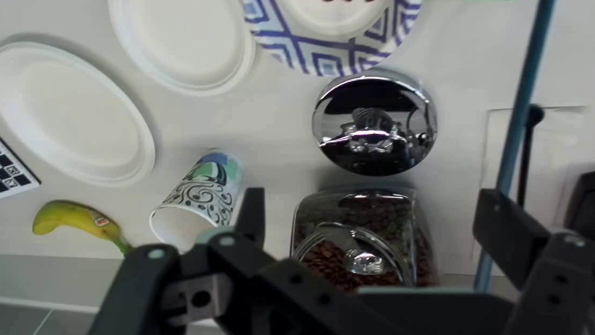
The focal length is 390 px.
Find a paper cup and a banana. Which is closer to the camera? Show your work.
Paper cup: at (195, 209), depth ≈ 40.5 cm
Banana: at (60, 212), depth ≈ 63.3 cm
Compare the depths: 40.5 < 63.3
Closer: paper cup
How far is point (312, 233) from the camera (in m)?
0.393
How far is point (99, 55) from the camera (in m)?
0.443
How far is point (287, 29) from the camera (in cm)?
35.9
